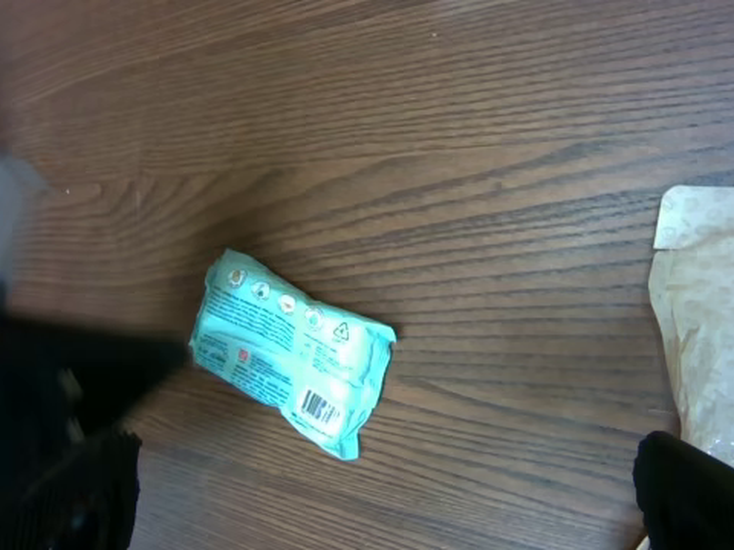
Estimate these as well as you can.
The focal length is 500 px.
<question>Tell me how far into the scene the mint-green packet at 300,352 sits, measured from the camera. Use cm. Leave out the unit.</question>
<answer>28</answer>
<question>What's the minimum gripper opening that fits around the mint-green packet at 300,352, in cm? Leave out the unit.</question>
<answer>7</answer>
